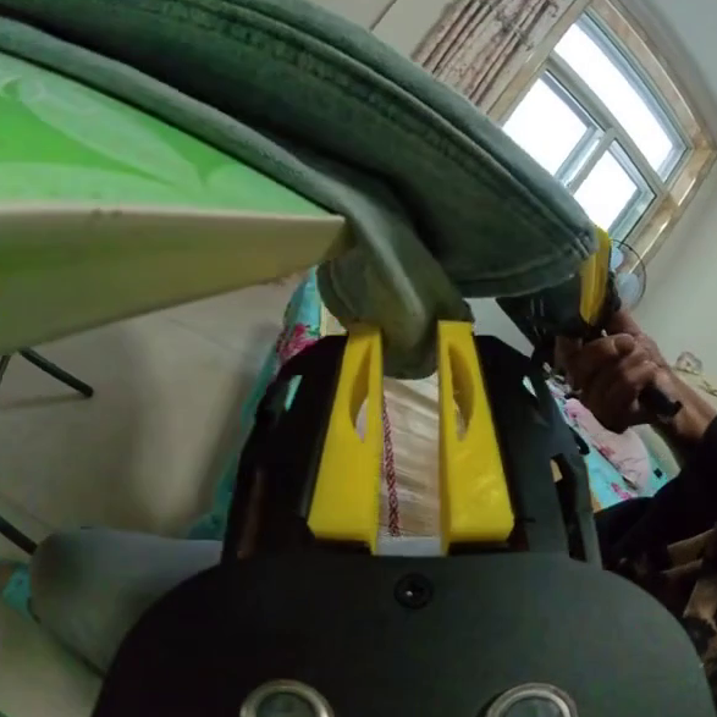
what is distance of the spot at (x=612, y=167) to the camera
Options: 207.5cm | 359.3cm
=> 207.5cm
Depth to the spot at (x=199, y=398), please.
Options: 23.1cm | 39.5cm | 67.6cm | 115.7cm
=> 115.7cm
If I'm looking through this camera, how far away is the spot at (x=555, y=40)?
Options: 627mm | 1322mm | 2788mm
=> 1322mm
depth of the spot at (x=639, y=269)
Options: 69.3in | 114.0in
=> 69.3in
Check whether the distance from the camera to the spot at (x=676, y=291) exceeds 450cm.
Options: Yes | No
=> No
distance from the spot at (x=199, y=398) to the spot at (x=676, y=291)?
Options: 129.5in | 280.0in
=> 129.5in
